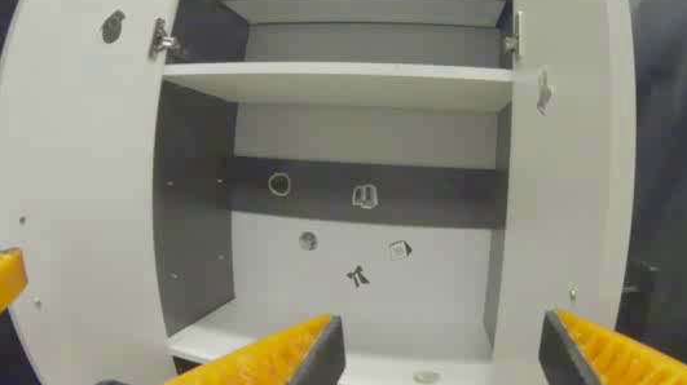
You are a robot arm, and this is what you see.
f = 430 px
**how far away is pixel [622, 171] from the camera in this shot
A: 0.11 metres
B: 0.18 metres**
B

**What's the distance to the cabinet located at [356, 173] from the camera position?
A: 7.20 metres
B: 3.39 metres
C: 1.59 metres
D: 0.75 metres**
D

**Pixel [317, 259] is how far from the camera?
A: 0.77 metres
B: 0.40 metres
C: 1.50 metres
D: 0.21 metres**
A

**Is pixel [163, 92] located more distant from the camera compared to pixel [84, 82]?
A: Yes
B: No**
A

